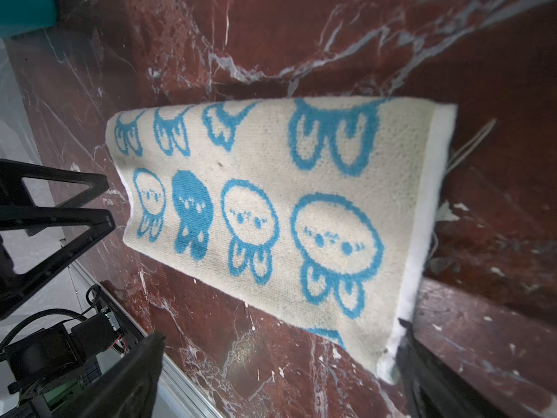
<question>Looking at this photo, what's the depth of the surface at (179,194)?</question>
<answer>7.0 in</answer>
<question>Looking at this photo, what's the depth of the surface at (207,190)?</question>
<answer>6.3 in</answer>
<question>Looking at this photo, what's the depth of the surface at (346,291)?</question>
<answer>4.8 in</answer>
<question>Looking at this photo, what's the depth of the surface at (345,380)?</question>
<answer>6.3 in</answer>
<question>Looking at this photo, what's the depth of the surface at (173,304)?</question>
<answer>11.6 in</answer>
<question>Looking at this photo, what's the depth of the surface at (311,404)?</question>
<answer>7.4 in</answer>
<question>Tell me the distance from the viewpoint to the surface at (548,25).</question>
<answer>2.9 in</answer>
